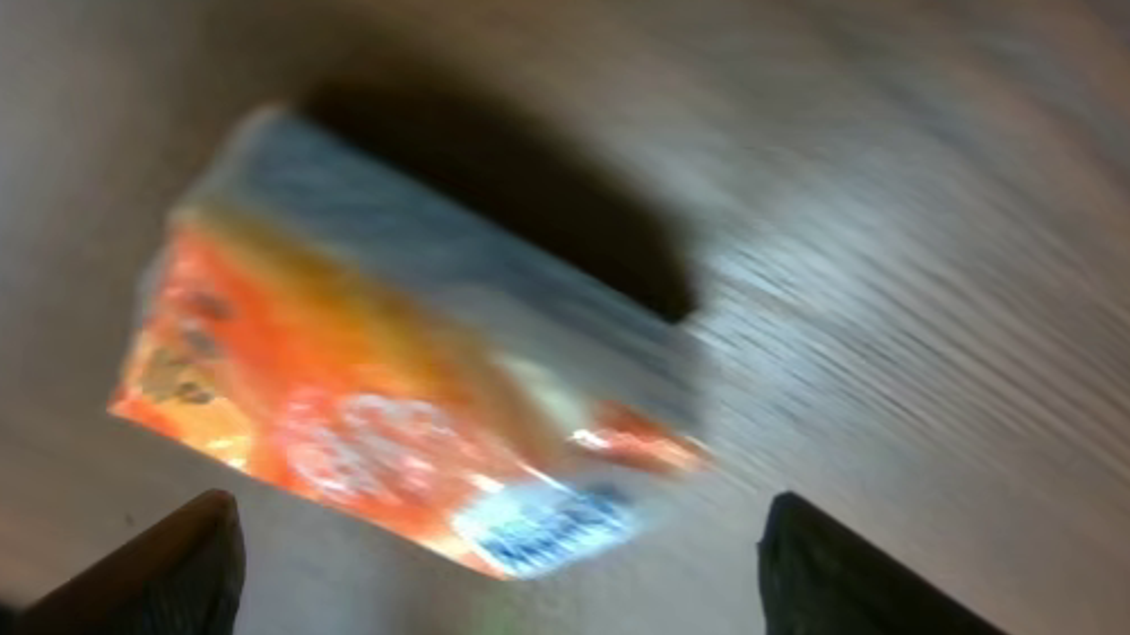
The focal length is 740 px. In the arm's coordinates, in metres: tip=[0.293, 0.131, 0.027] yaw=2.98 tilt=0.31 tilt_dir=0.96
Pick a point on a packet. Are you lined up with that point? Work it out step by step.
Packet: pixel (376, 355)
Where the gripper would land: (507, 461)
Error right in the image ≈ -0.019 m
Error up in the image ≈ 0.012 m
Image right, in the arm's axes = (cos(yaw), sin(yaw)) = (cos(2.98), sin(2.98)) = (-0.987, 0.161)
Image up, in the arm's axes = (-sin(yaw), cos(yaw)) = (-0.161, -0.987)
Move = error right × image right + error up × image up = -0.019 × (-0.987, 0.161) + 0.012 × (-0.161, -0.987) = (0.017, -0.015) m
Target = tip + move = (0.293, 0.131) + (0.017, -0.015) = (0.310, 0.116) m
Distance to move = √(0.017² + (-0.015)²) = 0.023 m
Lined up (within 0.02 m)? 0.023 ≥ 0.02, so no
